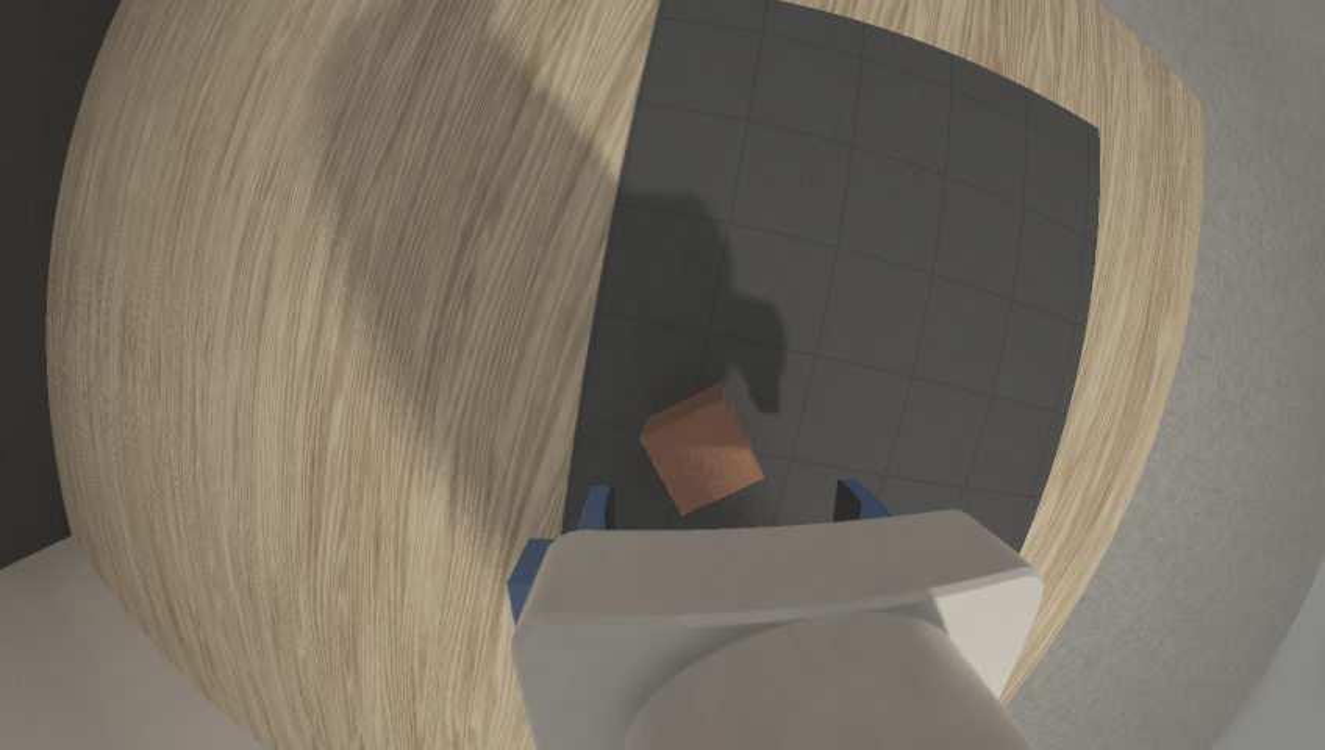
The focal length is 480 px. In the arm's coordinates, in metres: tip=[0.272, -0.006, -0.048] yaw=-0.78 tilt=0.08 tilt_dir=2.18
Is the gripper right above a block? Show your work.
Block: pixel (700, 449)
Where the gripper would land: (724, 479)
Gap right in the image ≈ -0.010 m
Gap up in the image ≈ 0.011 m
Image right, in the arm's axes = (cos(yaw), sin(yaw)) = (cos(-0.78), sin(-0.78)) = (0.711, -0.703)
Image up, in the arm's axes = (-sin(yaw), cos(yaw)) = (0.703, 0.711)
Move = gap right × image right + gap up × image up = -0.010 × (0.711, -0.703) + 0.011 × (0.703, 0.711) = (0.001, 0.015) m
New position = tip + move = (0.272, -0.006) + (0.001, 0.015) = (0.273, 0.009) m
Distance to move = √(0.001² + 0.015²) = 0.015 m
Lined up (within 0.02 m)? 0.015 < 0.02, so yes
